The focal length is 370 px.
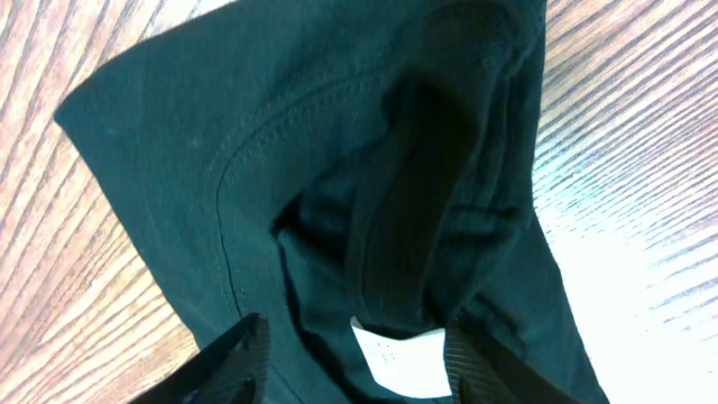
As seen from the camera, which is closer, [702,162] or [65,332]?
[702,162]

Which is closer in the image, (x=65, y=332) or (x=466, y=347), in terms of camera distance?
(x=466, y=347)

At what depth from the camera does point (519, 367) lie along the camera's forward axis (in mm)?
64

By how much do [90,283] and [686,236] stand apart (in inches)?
12.20

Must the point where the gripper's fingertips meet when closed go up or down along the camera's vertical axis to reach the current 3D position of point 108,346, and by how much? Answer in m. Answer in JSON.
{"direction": "down", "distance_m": 0.062}

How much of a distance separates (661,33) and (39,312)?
0.36 meters

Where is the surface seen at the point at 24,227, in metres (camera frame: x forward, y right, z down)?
(0.207, -0.190, 0.015)

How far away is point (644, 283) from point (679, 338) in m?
0.04

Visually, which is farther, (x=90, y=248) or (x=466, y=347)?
(x=90, y=248)

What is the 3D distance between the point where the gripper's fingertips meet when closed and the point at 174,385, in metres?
0.05

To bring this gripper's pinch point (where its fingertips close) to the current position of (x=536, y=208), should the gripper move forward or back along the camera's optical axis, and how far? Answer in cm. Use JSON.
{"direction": "forward", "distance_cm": 6.3}

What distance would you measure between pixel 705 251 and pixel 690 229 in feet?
0.04

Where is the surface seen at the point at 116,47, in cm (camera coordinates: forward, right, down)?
(15.6, -10.4, -6.6)

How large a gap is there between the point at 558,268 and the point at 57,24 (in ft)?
0.81

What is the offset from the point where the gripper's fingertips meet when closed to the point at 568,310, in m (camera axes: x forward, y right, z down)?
(0.079, 0.103, 0.018)

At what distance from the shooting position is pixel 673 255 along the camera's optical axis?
15.8 centimetres

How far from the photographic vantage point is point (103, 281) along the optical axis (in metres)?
0.21

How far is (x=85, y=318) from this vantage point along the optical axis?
0.23 meters

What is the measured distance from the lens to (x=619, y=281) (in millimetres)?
167

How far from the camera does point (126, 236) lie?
0.20 meters

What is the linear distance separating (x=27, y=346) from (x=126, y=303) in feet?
0.34

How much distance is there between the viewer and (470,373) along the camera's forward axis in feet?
0.26

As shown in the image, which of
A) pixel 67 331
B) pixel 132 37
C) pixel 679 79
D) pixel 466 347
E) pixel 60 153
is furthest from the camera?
pixel 67 331

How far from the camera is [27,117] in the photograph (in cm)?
17.7

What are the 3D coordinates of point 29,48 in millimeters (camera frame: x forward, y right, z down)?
(162, -146, -68)

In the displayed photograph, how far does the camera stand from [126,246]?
201 millimetres

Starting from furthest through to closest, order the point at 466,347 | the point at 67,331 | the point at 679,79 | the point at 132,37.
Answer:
the point at 67,331
the point at 132,37
the point at 679,79
the point at 466,347
